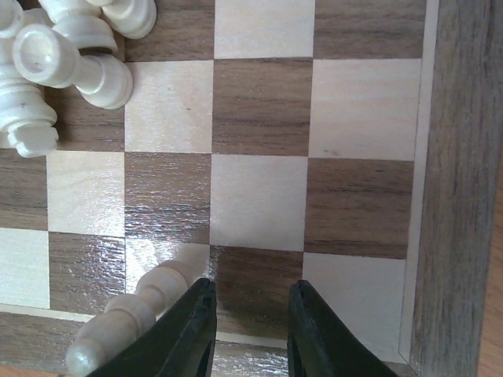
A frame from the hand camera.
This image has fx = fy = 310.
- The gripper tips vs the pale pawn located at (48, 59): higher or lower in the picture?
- lower
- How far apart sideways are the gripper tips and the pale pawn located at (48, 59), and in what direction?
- left by 5.0 centimetres
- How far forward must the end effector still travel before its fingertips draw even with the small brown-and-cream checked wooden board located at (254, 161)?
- 2.0 centimetres
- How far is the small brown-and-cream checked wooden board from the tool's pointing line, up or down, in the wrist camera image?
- up by 3.5 centimetres
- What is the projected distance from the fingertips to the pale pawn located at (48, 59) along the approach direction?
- 0.9 centimetres
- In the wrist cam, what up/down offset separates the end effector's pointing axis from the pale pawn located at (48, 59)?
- up by 6.7 centimetres
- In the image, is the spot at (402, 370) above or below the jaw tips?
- below
